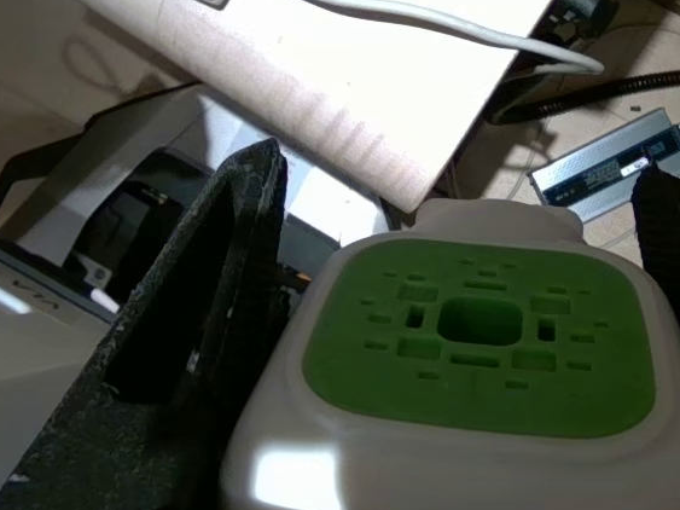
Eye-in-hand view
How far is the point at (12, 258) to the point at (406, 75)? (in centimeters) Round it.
26 cm.
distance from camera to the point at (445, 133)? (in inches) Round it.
16 in.
